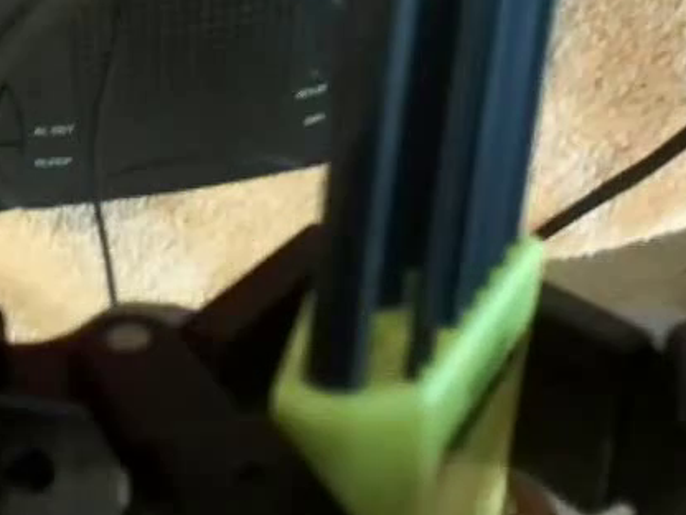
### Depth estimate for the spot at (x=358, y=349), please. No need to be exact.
about 0.12 metres

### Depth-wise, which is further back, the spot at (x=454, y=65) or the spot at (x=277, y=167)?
the spot at (x=277, y=167)

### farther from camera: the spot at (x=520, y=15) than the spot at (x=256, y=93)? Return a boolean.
false

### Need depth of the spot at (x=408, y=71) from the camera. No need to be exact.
about 0.11 metres

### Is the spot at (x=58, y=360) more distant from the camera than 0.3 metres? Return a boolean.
false

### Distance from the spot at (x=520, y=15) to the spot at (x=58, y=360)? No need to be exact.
about 0.06 metres

